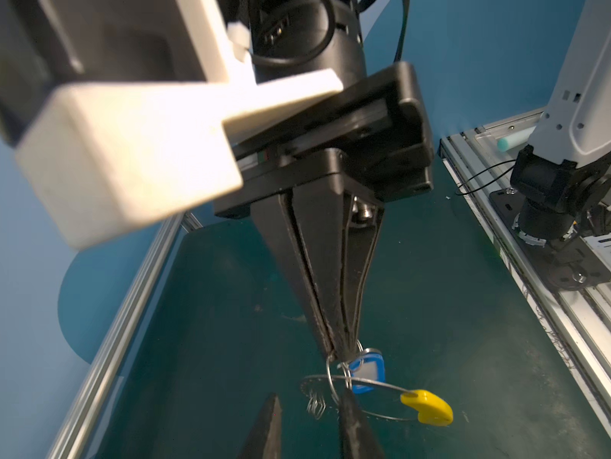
Prompt: Is the pointing axis of your fingers within 30 mm of the glossy yellow plastic sleeve at x=435, y=412?
Response: no

Prompt: tcp to the glossy yellow plastic sleeve at x=435, y=412 along the approach axis, how far
Give it in mm.
Response: 16 mm

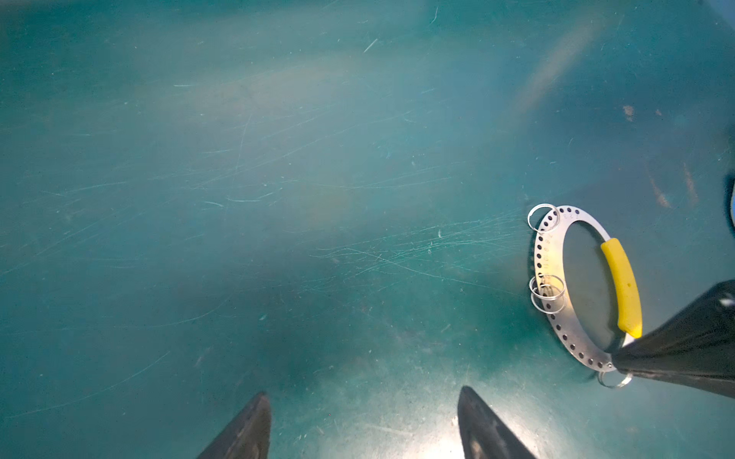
Prompt: tcp to the glossy yellow plastic sleeve at x=626, y=289 along the approach axis, how far
Give it in mm.
Response: 120 mm

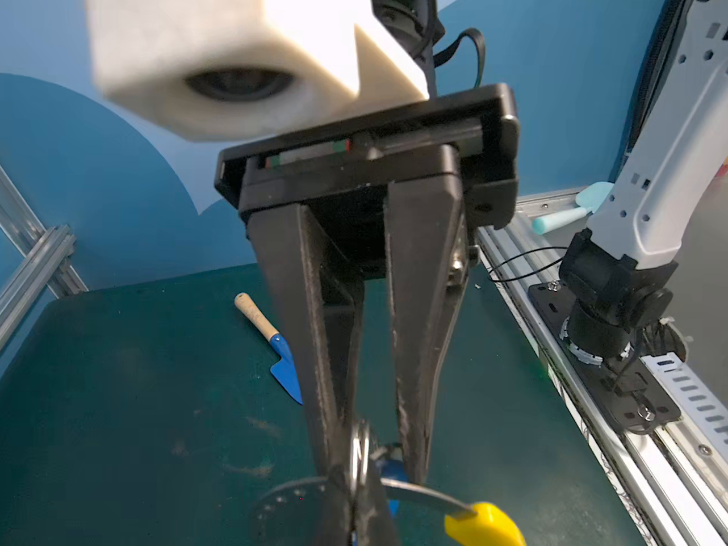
Prompt: tcp to the blue toy shovel at x=279, y=373 along the approach axis, how far
Give it in mm.
Response: 305 mm

